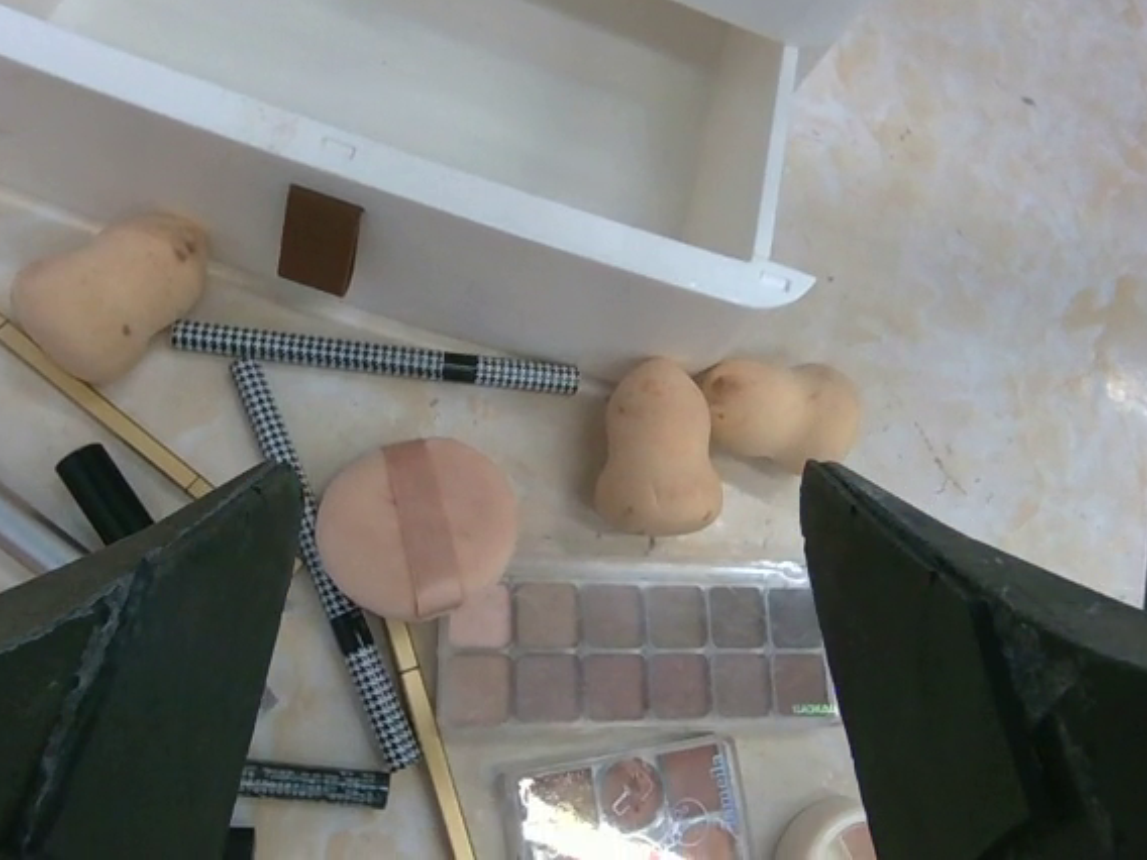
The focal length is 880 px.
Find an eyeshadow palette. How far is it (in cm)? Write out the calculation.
Pixel: (679, 642)
Edges: (635, 567), (637, 720)
Span in the image = √((637 - 635)² + (720 - 567)²) = 153 px
Actual span ≈ 4.7 cm
Depth = focal length · actual span / span in the image = 880 · 4.7 / 153 = 27.0 cm
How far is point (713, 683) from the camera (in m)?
0.277
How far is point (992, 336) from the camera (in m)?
0.355
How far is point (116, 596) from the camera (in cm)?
9.0
